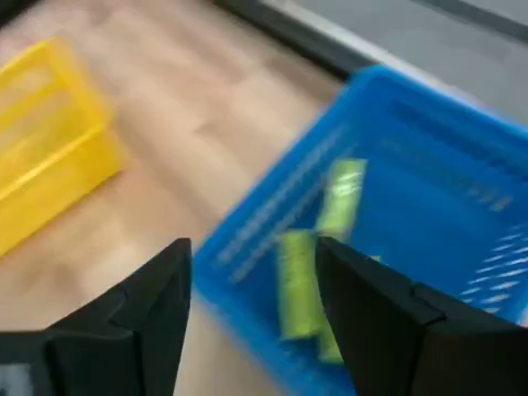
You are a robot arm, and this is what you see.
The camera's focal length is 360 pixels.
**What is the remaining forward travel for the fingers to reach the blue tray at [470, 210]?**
roughly 87 millimeters

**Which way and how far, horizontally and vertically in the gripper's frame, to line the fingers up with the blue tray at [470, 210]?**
right: 125 millimeters, down: 22 millimeters

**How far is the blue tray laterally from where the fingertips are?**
right: 125 millimeters

